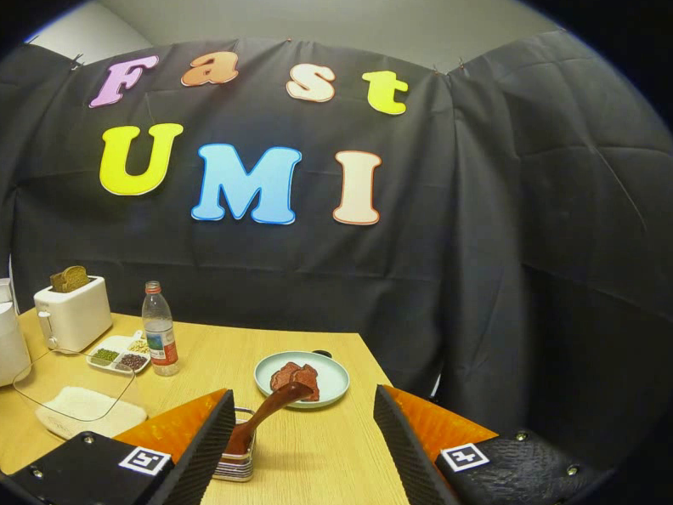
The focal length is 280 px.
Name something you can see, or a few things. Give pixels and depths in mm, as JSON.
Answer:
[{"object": "holder", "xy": [237, 460], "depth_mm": 220}, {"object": "plate", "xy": [333, 382], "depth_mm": 499}, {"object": "spoon", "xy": [282, 398], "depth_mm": 250}]

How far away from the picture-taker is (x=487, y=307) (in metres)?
0.712

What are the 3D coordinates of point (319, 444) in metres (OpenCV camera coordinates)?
(-0.016, 0.334, 0.325)

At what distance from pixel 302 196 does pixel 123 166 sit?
67.2cm

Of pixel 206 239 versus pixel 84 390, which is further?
pixel 206 239

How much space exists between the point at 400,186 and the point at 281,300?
617 mm

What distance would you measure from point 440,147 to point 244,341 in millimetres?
1005

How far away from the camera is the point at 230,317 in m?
0.860

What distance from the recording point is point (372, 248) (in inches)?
36.85

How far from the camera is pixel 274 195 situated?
2.844 ft

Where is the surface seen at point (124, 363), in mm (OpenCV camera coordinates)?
(-457, 266, 414)

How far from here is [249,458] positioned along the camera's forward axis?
0.230 metres

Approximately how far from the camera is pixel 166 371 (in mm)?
430

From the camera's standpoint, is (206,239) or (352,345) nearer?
(352,345)

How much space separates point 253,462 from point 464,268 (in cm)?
79.0

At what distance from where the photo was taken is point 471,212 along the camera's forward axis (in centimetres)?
82.3

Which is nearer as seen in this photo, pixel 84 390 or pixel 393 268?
pixel 84 390

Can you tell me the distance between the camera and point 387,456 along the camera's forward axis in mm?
301
